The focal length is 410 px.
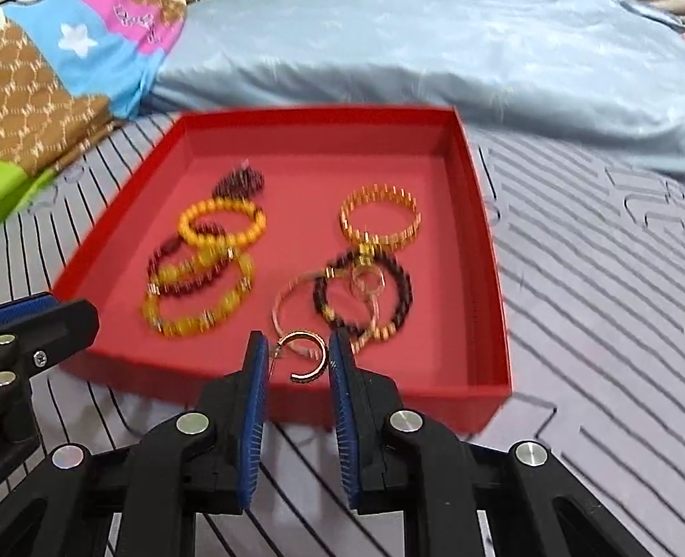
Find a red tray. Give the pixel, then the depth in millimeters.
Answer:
[494,302], 182 millimeters

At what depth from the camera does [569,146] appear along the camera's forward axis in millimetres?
348

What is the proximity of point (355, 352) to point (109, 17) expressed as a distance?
0.609 meters

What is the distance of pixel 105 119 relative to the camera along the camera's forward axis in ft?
1.403

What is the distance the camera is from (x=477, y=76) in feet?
1.267

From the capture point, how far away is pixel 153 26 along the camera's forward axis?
0.522 meters

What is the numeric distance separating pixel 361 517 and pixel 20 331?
0.513 ft

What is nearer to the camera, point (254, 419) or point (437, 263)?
point (254, 419)

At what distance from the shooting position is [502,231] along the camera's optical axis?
0.275m

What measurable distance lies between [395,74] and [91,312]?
390mm

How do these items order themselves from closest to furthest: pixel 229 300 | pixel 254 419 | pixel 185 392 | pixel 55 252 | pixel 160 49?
1. pixel 254 419
2. pixel 185 392
3. pixel 229 300
4. pixel 55 252
5. pixel 160 49

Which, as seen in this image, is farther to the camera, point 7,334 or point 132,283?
point 132,283

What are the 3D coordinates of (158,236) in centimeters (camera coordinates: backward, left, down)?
(-29.1, 14.0, -3.1)

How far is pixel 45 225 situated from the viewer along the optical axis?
0.311 metres

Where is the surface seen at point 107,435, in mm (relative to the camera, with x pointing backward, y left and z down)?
(-190, 127, 91)

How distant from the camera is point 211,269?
26.1cm

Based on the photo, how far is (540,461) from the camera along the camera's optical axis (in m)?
0.069

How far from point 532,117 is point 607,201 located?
0.462ft
